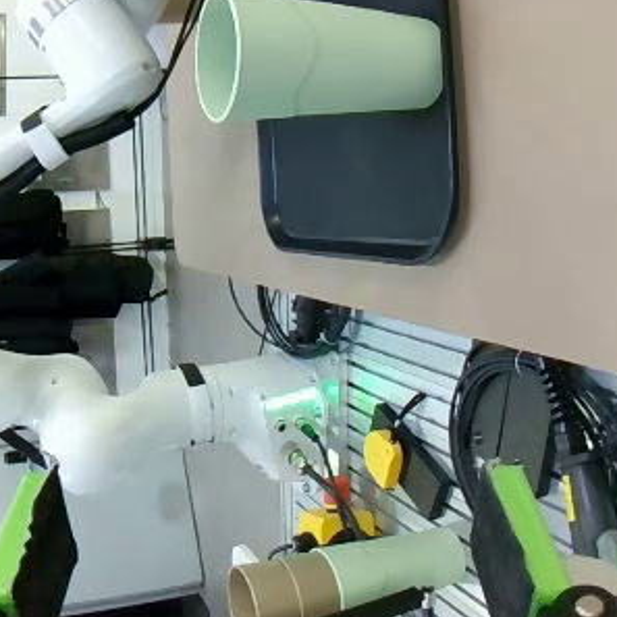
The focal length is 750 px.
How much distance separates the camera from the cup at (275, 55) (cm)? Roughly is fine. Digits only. 44
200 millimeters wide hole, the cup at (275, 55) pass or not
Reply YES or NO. YES.
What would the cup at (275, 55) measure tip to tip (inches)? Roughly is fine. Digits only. 7
